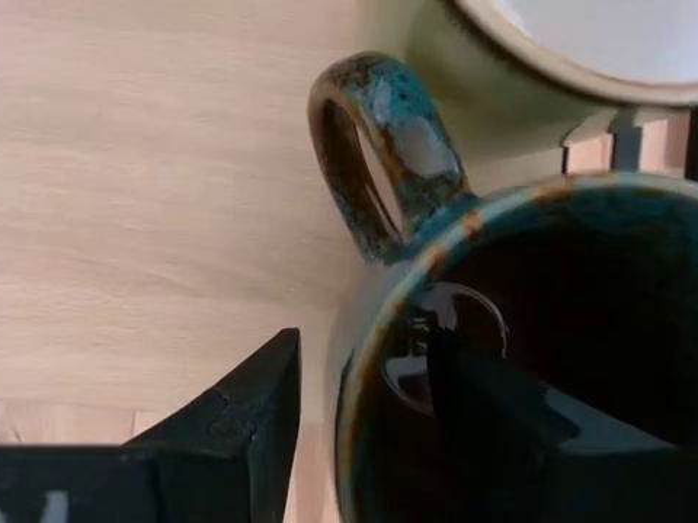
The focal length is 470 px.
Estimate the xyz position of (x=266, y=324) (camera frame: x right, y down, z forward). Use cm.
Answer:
(-3.3, 2.6, 19.0)

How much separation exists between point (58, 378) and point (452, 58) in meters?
0.182

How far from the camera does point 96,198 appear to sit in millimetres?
182

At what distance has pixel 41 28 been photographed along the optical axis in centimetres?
18.1

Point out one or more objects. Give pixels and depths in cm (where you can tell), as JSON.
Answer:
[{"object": "blue-green glazed handle", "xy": [381, 146], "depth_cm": 9.2}, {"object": "dark grey mug", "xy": [562, 334]}]

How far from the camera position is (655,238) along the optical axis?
10.4 cm

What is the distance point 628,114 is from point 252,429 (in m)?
0.086

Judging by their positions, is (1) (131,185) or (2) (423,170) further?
(1) (131,185)

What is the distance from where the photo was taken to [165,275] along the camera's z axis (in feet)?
0.608

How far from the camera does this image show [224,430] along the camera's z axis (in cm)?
6.0

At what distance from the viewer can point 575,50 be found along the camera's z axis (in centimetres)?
8.1

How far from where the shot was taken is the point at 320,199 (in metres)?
0.192

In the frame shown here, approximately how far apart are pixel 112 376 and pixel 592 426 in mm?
175

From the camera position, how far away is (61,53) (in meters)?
0.181

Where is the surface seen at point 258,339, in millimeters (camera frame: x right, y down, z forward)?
(-37, 31, 189)

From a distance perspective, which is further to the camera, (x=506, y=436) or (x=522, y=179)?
(x=522, y=179)

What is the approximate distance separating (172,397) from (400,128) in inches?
5.82

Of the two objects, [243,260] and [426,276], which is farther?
[243,260]
